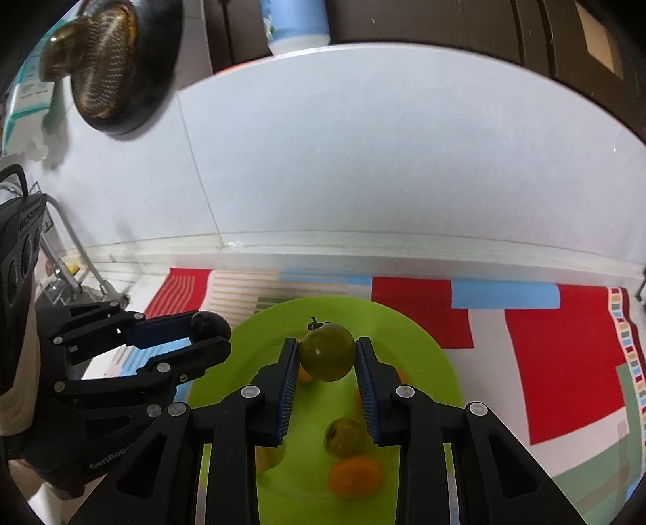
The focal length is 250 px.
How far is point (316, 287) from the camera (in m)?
0.265
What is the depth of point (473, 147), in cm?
16.6
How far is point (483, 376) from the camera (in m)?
0.176
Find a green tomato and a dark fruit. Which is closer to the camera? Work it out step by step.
Green tomato: pixel (326, 352), depth ≈ 10.4 cm
Dark fruit: pixel (208, 322), depth ≈ 14.3 cm
Depths: 10.4 < 14.3
Closer: green tomato
